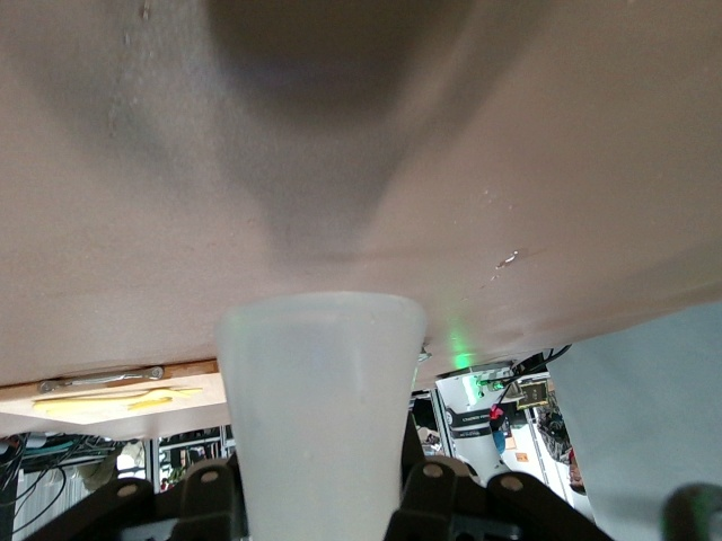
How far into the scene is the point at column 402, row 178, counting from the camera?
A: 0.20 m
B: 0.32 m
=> A
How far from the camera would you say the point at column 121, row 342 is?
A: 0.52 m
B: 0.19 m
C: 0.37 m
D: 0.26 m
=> C
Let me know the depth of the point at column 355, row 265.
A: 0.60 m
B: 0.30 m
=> B
